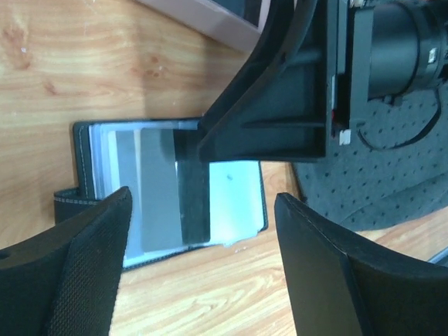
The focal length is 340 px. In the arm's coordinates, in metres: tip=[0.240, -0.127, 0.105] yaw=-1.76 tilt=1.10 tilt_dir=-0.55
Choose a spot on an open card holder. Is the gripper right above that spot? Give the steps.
Open card holder: at (106, 166)
Going straight down, the gripper lands at: (123, 192)
Error right in the image: about -0.017 m
Error up in the image: about 0.016 m
Image right, in the arm's axes = (cos(yaw), sin(yaw)) = (cos(-1.76), sin(-1.76)) = (-0.188, -0.982)
Image up, in the arm's axes = (-sin(yaw), cos(yaw)) = (0.982, -0.188)
Move = error right * image right + error up * image up = -0.017 * (-0.188, -0.982) + 0.016 * (0.982, -0.188) = (0.019, 0.014) m
Goal = tip + move = (0.240, -0.127) + (0.019, 0.014) = (0.259, -0.113) m
Distance to move = sqrt(0.019^2 + 0.014^2) = 0.024 m
Lined up (within 0.02 m)? 0.024 >= 0.02, so no
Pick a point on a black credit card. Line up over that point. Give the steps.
Black credit card: at (194, 205)
Going straight down, the gripper lands at: (123, 192)
Error right in the image: about 0.050 m
Error up in the image: about -0.009 m
Image right, in the arm's axes = (cos(yaw), sin(yaw)) = (cos(-1.76), sin(-1.76)) = (-0.188, -0.982)
Image up, in the arm's axes = (-sin(yaw), cos(yaw)) = (0.982, -0.188)
Move = error right * image right + error up * image up = 0.050 * (-0.188, -0.982) + (-0.009) * (0.982, -0.188) = (-0.018, -0.047) m
Goal = tip + move = (0.240, -0.127) + (-0.018, -0.047) = (0.222, -0.174) m
Distance to move = sqrt((-0.018)^2 + (-0.047)^2) = 0.050 m
Lined up to begin with (within 0.02 m)? 0.050 >= 0.02, so no
